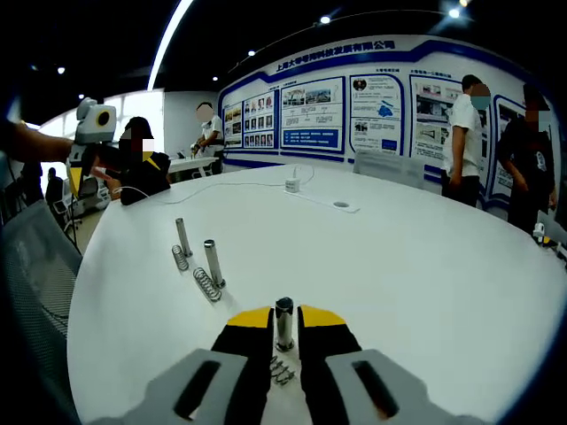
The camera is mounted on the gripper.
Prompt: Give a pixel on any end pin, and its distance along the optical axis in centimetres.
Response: x=283, y=312, 10.7 centimeters

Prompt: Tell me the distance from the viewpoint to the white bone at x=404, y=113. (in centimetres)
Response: not found

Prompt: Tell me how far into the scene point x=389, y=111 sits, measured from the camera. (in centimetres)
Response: 157.8 centimeters

